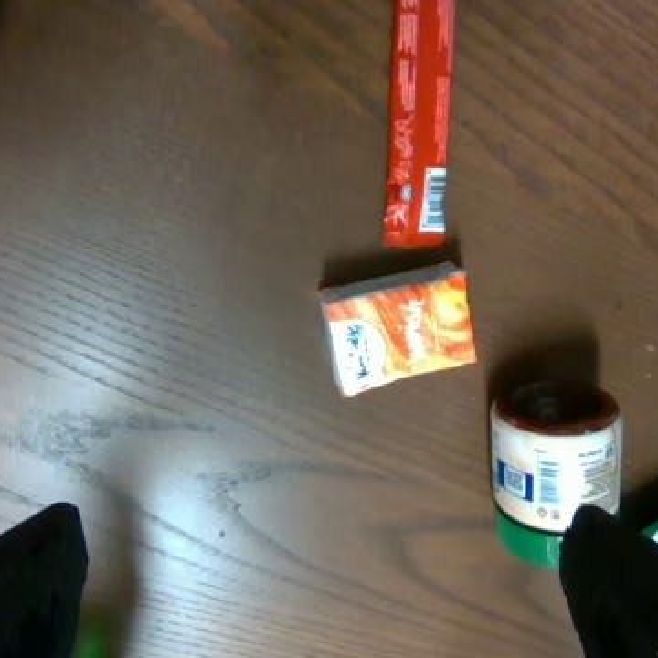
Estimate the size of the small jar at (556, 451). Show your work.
Real size ≈ 9.9 cm
Endpoints: (556, 382), (556, 567)
Size in pixels = 567 - 382 = 185 px
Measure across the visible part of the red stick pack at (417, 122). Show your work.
Real size ≈ 2.8 cm
Endpoints: (390, 122), (447, 124)
Size in pixels = √((447 - 390)² + (124 - 122)²) = 57 px
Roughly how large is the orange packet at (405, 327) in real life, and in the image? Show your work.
Real size ≈ 7.0 cm
Endpoints: (332, 343), (468, 314)
Size in pixels = √((468 - 332)² + (343 - 314)²) = 139 px
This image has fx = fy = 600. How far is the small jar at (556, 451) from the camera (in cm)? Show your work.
Distance = focal length · real size / size in pixels = 600 · 9.9 / 185 = 32.1 cm
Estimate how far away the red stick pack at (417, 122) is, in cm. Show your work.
Distance = focal length · real size / size in pixels = 600 · 2.8 / 57 = 29.5 cm
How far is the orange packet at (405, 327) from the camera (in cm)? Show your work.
Distance = focal length · real size / size in pixels = 600 · 7.0 / 139 = 30.2 cm
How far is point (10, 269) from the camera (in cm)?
28.7
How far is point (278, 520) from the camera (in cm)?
35.0
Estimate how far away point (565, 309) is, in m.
0.34
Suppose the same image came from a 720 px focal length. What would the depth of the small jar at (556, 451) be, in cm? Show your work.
Distance = focal length · real size / size in pixels = 720 · 9.9 / 185 = 38.5 cm
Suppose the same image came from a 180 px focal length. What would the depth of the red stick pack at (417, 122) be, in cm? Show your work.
Distance = focal length · real size / size in pixels = 180 · 2.8 / 57 = 8.8 cm
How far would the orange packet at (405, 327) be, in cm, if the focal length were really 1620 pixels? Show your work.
Distance = focal length · real size / size in pixels = 1620 · 7.0 / 139 = 81.6 cm
